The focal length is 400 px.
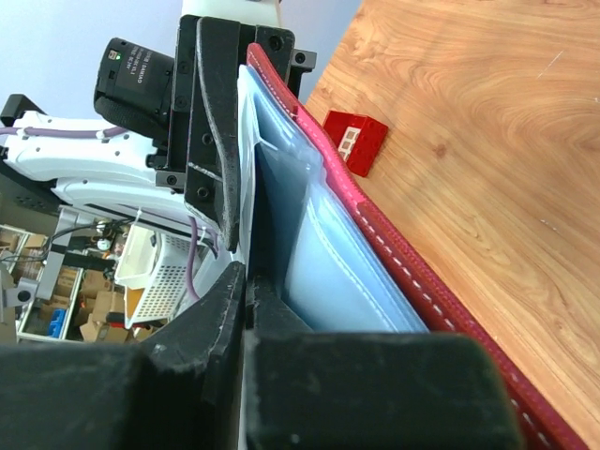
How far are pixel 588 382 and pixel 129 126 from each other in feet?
1.097

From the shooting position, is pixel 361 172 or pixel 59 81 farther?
pixel 59 81

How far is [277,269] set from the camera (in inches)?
5.47

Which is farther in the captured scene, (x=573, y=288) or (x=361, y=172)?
(x=361, y=172)

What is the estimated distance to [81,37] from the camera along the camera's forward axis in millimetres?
593

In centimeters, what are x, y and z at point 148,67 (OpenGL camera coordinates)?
(-10.6, 11.0, -27.2)

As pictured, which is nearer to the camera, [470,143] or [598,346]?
[598,346]

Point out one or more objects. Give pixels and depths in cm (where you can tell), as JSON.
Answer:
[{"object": "small red-and-white block", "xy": [355, 141], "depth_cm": 45.5}, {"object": "white credit card", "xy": [245, 169]}, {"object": "pale grey pockets", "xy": [339, 253]}]

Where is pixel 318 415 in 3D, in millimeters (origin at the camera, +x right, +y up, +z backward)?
(1, -14, -31)

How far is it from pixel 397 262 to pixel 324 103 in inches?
22.33

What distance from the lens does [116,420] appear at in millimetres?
33

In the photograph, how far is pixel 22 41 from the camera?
575mm

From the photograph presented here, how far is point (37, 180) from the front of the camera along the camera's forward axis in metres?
0.425

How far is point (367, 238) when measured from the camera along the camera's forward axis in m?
0.101

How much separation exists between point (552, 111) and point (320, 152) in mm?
270

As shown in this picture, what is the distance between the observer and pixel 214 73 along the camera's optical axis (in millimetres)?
198

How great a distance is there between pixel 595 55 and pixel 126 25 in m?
0.597

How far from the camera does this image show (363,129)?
0.453 metres
